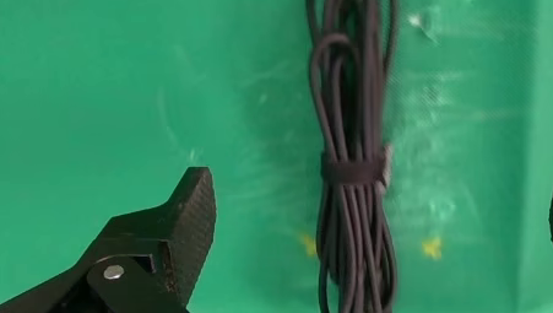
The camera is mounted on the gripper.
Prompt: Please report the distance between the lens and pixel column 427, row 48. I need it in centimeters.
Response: 21.8 centimeters

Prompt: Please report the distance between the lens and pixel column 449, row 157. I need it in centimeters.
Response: 22.9 centimeters

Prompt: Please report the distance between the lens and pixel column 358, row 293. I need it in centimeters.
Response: 23.1 centimeters

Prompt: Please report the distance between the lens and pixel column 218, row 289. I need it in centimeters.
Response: 25.5 centimeters

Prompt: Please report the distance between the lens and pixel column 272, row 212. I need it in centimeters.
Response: 24.2 centimeters

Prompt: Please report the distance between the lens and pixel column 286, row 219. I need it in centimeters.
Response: 24.2 centimeters

